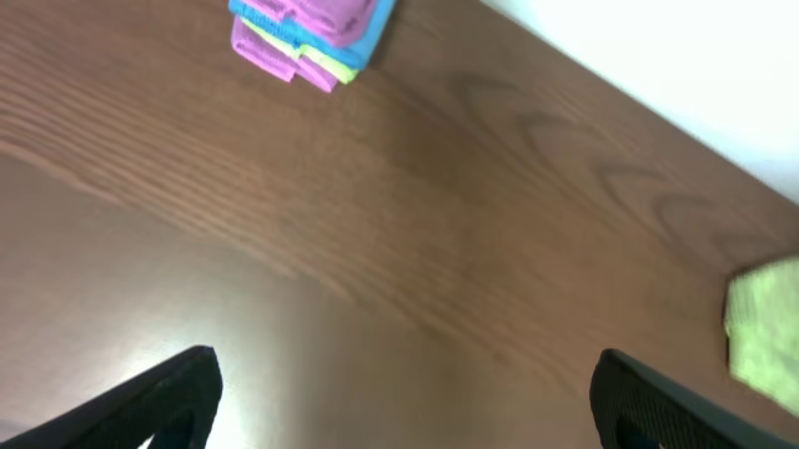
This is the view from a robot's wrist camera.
planar TCP move to the cloth @ 251,45: left by 0.137 meters, then up by 0.057 meters
the cloth @ 251,45 camera depth: 0.365 meters
